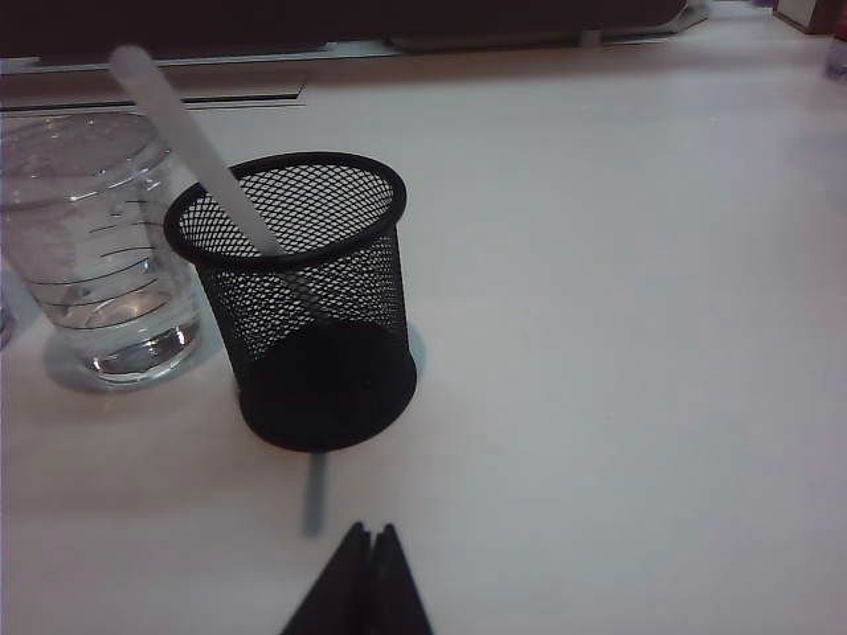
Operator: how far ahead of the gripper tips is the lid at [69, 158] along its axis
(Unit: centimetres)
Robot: 17.6
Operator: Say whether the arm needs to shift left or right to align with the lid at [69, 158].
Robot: left
